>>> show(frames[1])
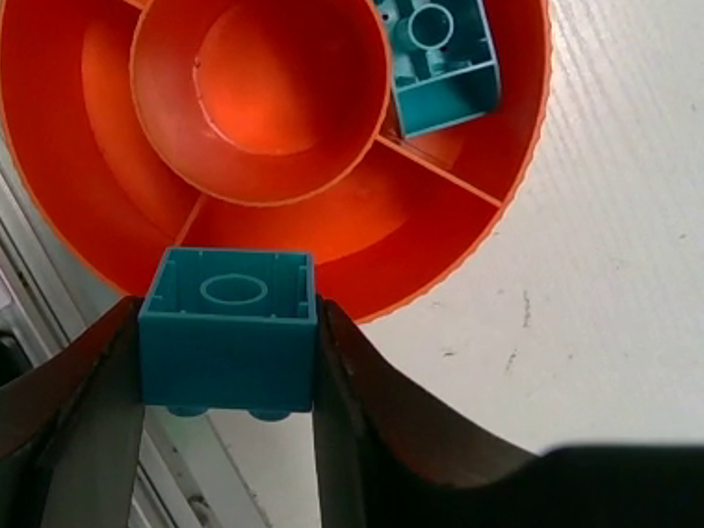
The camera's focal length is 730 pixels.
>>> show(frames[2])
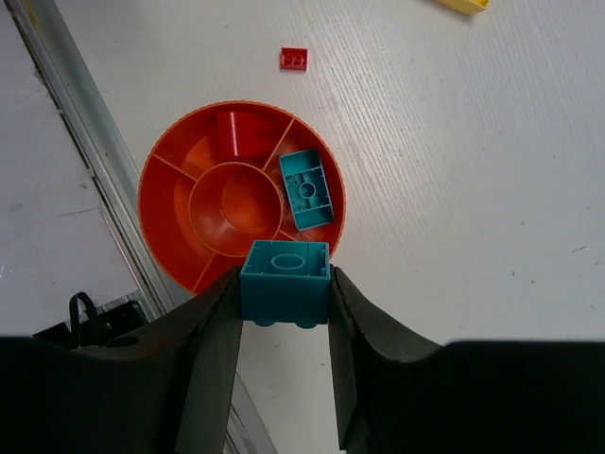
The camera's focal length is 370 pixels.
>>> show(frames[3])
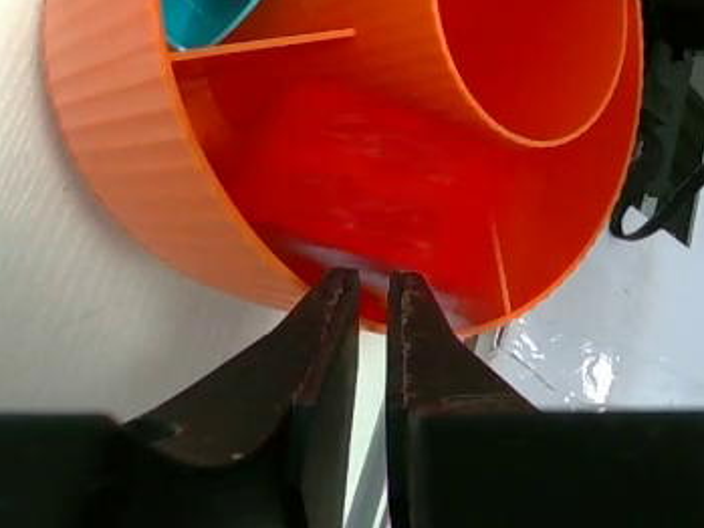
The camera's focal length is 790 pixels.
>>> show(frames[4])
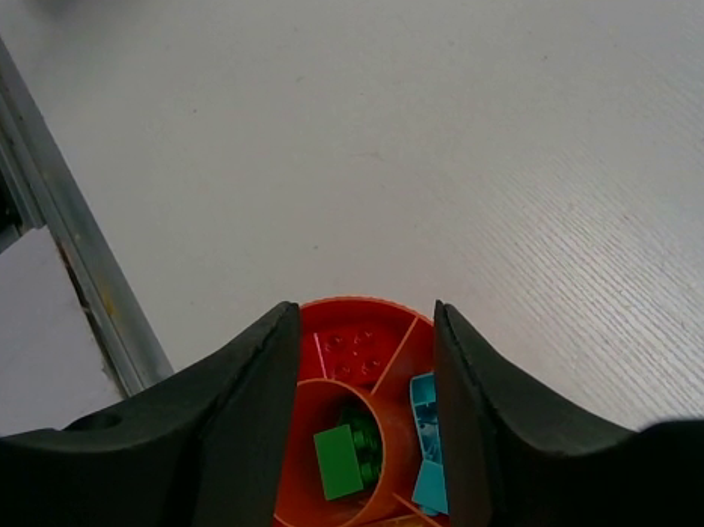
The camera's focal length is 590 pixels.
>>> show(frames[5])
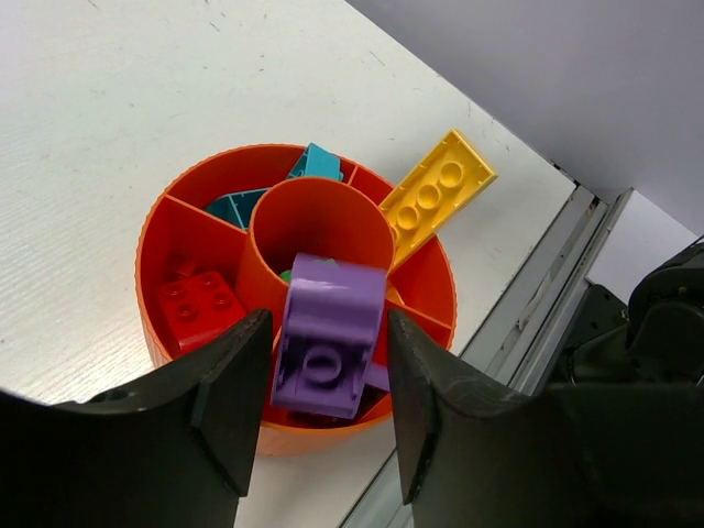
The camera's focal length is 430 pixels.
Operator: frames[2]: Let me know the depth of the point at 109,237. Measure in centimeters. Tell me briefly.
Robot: The point at 109,237 appears at a camera distance of 35.8cm.
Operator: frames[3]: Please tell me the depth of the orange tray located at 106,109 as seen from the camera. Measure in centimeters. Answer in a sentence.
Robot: The orange tray located at 106,109 lies at roughly 16.2cm from the camera.
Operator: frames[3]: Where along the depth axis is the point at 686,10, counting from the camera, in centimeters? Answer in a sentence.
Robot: Along the camera's viewing axis, the point at 686,10 is 34.5cm out.
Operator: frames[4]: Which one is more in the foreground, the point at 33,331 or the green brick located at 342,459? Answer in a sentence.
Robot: Checking the point at 33,331 against the green brick located at 342,459, the one with less depth is the green brick located at 342,459.
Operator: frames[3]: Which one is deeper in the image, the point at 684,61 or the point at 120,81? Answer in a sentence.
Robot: As for the point at 120,81 and the point at 684,61, the farther away is the point at 684,61.
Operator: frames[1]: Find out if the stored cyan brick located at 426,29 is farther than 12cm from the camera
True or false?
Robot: true
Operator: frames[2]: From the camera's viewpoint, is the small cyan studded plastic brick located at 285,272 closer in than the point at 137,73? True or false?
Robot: true
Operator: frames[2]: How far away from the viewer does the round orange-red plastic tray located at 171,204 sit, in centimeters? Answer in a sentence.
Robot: The camera's distance to the round orange-red plastic tray located at 171,204 comes out to 31.2cm.
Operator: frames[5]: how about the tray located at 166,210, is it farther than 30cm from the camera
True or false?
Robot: false
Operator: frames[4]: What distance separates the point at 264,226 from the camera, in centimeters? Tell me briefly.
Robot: The depth of the point at 264,226 is 43.7cm.
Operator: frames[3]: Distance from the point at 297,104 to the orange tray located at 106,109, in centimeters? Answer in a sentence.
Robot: The actual distance between the orange tray located at 106,109 and the point at 297,104 is close to 3.9cm.
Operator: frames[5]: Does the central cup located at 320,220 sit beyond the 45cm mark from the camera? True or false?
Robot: false
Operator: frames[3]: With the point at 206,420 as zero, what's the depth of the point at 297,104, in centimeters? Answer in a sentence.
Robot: Relative to the point at 206,420, the point at 297,104 is further back by 8.8cm.
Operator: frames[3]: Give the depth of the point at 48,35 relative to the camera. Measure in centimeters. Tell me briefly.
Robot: From the lens, the point at 48,35 is about 17.8cm away.
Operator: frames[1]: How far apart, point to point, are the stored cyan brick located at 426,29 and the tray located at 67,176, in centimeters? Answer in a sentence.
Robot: A string stretched from the stored cyan brick located at 426,29 to the tray located at 67,176 would measure 11.7cm.
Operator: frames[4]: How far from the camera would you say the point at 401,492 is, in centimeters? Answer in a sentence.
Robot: Seen from the camera, the point at 401,492 lies at a depth of 25.5cm.
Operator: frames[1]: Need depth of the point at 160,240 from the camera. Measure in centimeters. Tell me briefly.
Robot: The depth of the point at 160,240 is 24.1cm.
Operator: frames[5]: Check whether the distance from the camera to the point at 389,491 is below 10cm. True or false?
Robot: false
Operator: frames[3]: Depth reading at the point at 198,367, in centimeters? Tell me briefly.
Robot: The camera is separated from the point at 198,367 by 25.1cm.
